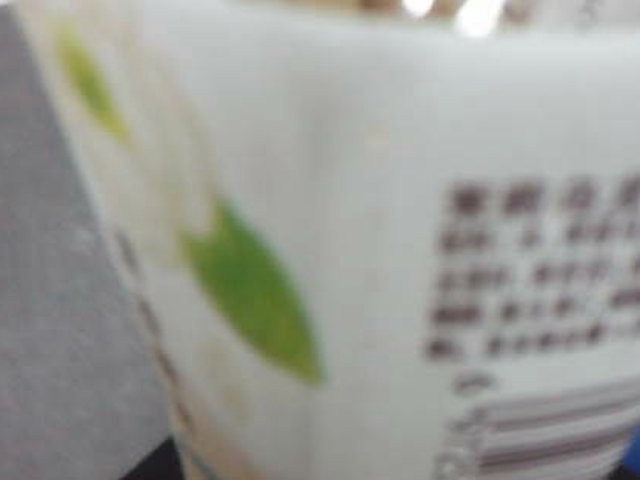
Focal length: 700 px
Q: The surface at x=51, y=174 and the surface at x=62, y=340: which one is nearer to the camera?
A: The surface at x=62, y=340.
Q: The surface at x=42, y=334 and the surface at x=65, y=185: which one is nearer to the camera?
A: The surface at x=42, y=334.
Q: The surface at x=37, y=140 and the surface at x=105, y=317: which one is nearer to the camera?
A: The surface at x=105, y=317.
Q: Determine the distance from the surface at x=65, y=185 to the surface at x=42, y=334. (in centimeters)
A: ~10.9 centimetres.
Q: Estimate how far the surface at x=62, y=340 lies from the surface at x=96, y=223 in the physical scene. (in centimeters)
A: ~8.0 centimetres.
Q: Say whether the surface at x=96, y=223 is located less than 29 centimetres from the camera that shot this. Return a boolean.
A: False
